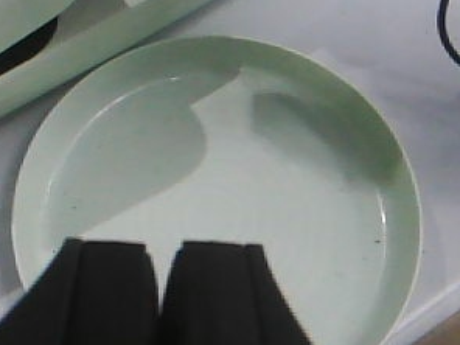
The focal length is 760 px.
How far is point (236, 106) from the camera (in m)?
0.39
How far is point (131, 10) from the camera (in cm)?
35.4
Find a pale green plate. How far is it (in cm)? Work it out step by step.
Position in the image: (205, 139)
Edges: (37, 130), (418, 245)
Size in pixels = √((418 − 37)² + (245 − 130)²) = 398 px
Physical size ≈ 18.2 cm
Depth = focal length × physical size ÷ size in pixels = 760 × 18.2 ÷ 398 = 34.8 cm
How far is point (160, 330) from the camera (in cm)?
9.9
